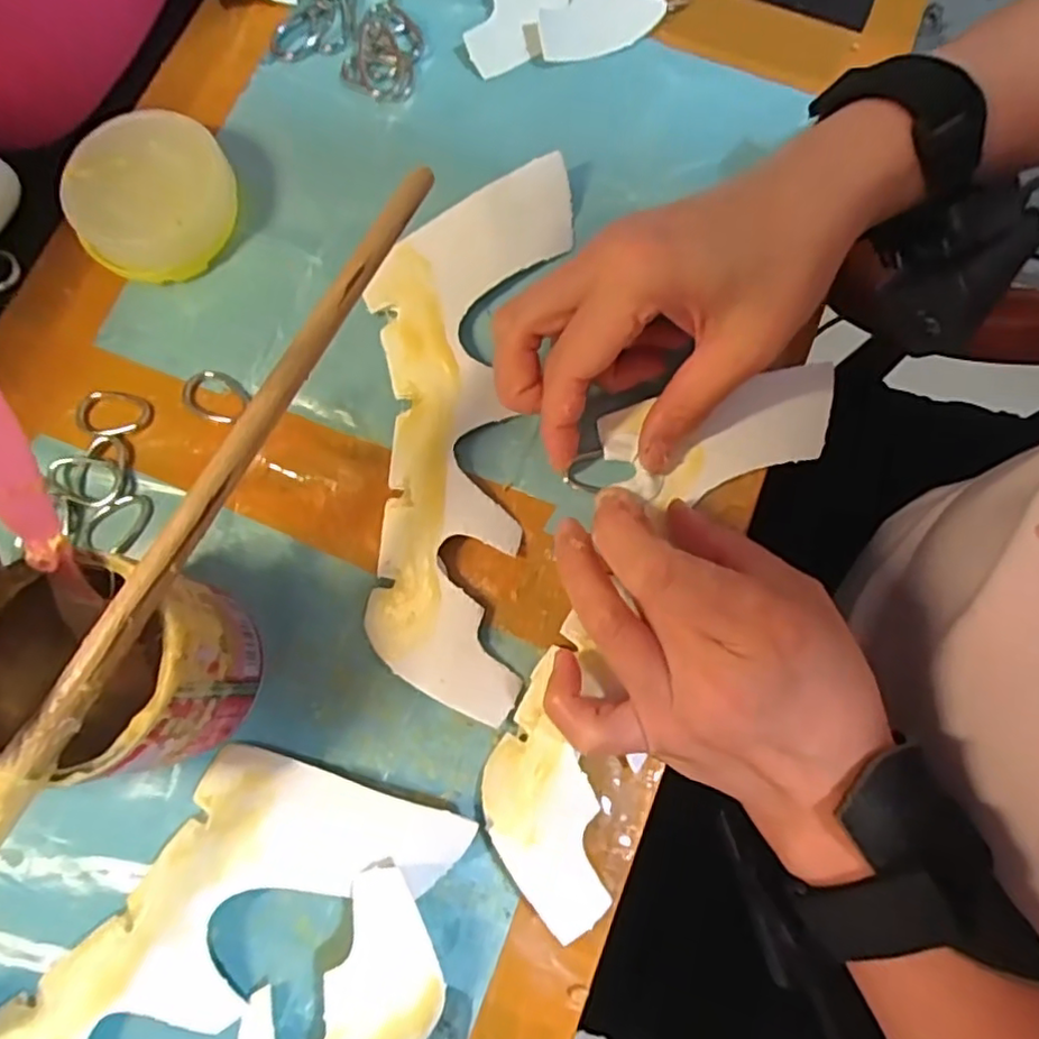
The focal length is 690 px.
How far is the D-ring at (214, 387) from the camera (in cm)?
27.7
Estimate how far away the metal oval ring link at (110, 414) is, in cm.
27.3
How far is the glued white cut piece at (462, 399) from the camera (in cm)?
27.0
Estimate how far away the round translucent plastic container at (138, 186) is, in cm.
28.4
